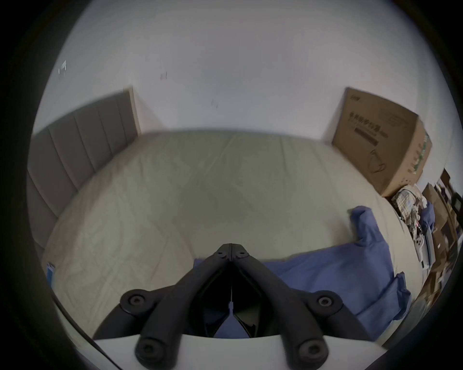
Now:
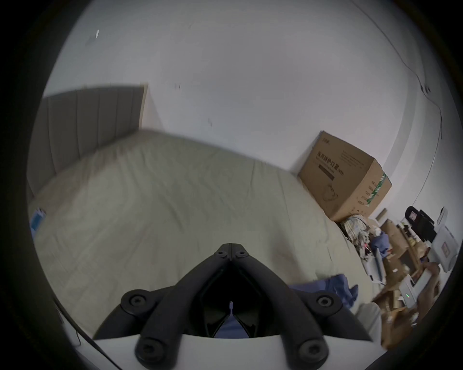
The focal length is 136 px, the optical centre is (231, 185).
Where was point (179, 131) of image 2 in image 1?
[183, 124]
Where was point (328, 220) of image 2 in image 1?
[379, 198]
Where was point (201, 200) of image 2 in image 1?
[220, 216]
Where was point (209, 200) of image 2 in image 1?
[233, 212]
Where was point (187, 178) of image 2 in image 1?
[197, 184]
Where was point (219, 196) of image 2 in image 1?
[245, 202]
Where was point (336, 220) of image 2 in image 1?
[387, 196]
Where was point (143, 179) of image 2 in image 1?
[141, 202]
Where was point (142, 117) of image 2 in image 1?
[139, 121]
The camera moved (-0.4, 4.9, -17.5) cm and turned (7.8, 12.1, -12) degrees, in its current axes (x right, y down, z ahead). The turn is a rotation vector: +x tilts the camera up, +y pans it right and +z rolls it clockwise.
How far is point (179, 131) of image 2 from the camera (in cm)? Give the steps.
Same point in image 1: (183, 124)
Lens distortion: too large to triangulate
Estimated depth ~ 98.9 cm
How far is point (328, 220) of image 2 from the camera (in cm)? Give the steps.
Same point in image 1: (379, 198)
Lens distortion: too large to triangulate
Estimated depth ~ 69.9 cm
